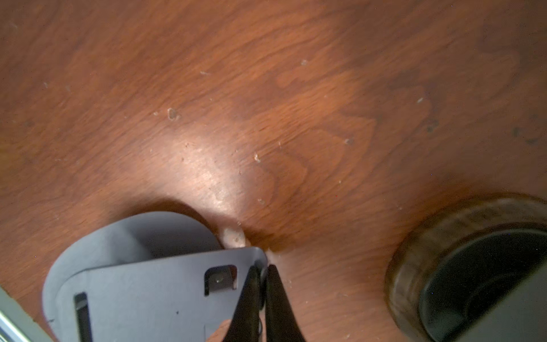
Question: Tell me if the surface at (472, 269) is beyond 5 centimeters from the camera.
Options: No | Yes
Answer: Yes

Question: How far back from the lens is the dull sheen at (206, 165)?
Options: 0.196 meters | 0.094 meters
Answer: 0.094 meters

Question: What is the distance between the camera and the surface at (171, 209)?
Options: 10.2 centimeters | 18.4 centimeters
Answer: 10.2 centimeters

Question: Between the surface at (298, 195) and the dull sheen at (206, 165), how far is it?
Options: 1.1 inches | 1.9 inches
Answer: 1.9 inches

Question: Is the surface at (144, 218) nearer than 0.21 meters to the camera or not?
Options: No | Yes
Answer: Yes

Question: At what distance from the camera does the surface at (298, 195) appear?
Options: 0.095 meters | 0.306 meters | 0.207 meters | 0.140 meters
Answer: 0.095 meters

